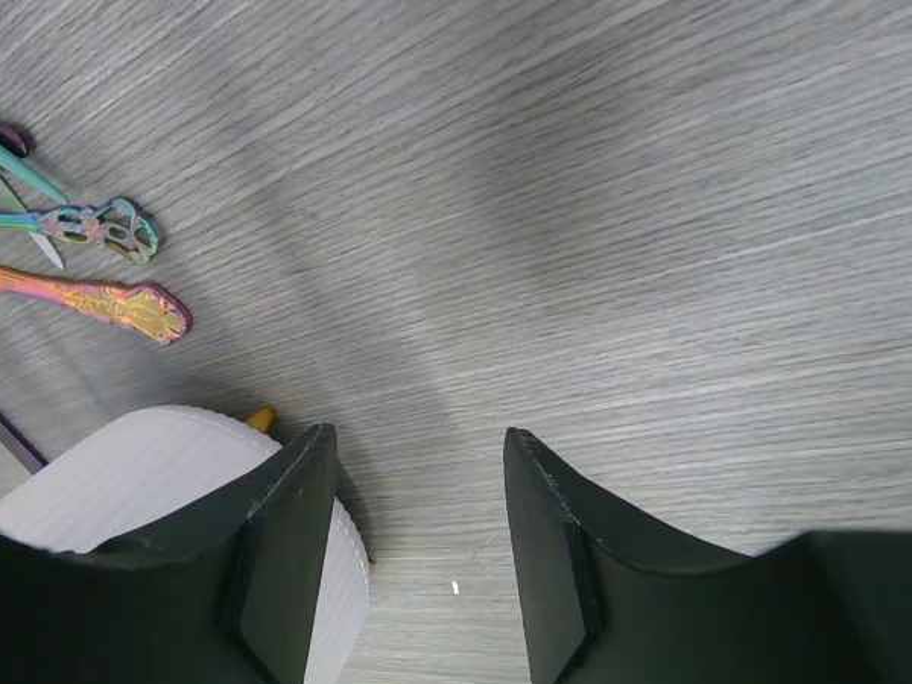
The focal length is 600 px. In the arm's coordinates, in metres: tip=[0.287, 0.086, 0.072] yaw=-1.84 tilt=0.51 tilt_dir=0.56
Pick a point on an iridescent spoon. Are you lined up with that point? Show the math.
Iridescent spoon: at (143, 307)
Where the gripper would land: (487, 334)
Error right in the image ≈ -0.143 m
Error up in the image ≈ -0.012 m (measured parallel to the ground, though from here the point appears above the landing spot)
Image right, in the arm's axes = (cos(yaw), sin(yaw)) = (cos(-1.84), sin(-1.84)) = (-0.266, -0.964)
Image up, in the arm's axes = (-sin(yaw), cos(yaw)) = (0.964, -0.266)
Move = error right · image right + error up · image up = -0.143 · (-0.266, -0.964) + (-0.012) · (0.964, -0.266) = (0.026, 0.141) m
New position = tip + move = (0.287, 0.086) + (0.026, 0.141) = (0.313, 0.227) m
Length of the move = √(0.026² + 0.141²) = 0.143 m
Lined up (within 0.02 m)? 0.143 ≥ 0.02, so no
